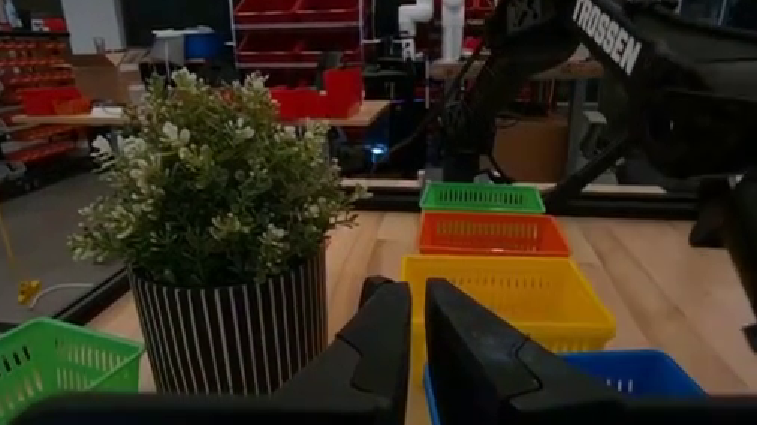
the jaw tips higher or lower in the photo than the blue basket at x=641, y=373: higher
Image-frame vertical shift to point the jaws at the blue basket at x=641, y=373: down
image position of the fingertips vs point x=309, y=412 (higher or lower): higher
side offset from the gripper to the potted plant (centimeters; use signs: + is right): -9.8
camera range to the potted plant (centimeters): 27.2
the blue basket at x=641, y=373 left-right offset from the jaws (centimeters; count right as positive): 14.8
